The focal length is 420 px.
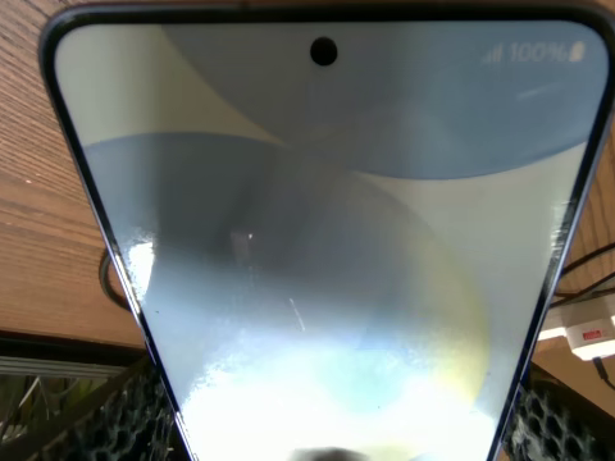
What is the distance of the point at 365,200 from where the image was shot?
0.062 meters

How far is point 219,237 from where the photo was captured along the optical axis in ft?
0.224

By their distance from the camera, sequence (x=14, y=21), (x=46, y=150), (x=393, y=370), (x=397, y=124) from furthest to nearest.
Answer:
(x=46, y=150), (x=14, y=21), (x=393, y=370), (x=397, y=124)

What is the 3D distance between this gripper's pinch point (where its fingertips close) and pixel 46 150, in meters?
0.137

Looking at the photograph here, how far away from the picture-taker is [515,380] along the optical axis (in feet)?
0.257

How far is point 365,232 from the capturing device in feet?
0.213

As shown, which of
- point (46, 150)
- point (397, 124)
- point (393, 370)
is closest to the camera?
point (397, 124)

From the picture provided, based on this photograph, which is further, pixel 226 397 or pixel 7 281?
pixel 7 281

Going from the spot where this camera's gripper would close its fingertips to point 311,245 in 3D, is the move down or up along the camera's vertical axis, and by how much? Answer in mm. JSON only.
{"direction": "up", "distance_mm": 31}

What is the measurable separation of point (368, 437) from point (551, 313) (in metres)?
0.459

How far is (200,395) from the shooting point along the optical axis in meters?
0.089

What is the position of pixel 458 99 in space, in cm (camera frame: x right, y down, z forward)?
(2.0, -1.7, 5.3)

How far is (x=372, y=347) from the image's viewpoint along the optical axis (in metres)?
0.077

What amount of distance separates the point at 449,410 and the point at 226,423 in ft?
0.158

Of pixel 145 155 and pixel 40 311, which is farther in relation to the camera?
pixel 40 311

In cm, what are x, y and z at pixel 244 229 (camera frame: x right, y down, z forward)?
(-1.0, 0.0, 6.7)

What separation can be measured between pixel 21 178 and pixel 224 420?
13.9cm

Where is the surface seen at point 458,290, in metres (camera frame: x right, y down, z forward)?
(0.026, 0.010, 0.069)

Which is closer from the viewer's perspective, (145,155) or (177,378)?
(145,155)

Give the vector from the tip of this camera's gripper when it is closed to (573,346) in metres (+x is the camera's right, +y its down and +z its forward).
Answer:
(0.281, 0.093, 0.330)

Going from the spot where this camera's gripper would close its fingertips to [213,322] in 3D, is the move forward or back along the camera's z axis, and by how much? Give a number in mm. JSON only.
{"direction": "back", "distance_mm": 17}

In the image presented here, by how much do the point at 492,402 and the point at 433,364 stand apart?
0.057 feet

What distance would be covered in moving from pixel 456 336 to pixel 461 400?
0.059ft

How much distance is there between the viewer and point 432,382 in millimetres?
80

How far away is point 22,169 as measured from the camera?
0.169m

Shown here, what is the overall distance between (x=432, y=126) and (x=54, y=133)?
144 millimetres

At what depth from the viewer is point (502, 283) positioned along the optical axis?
67 mm
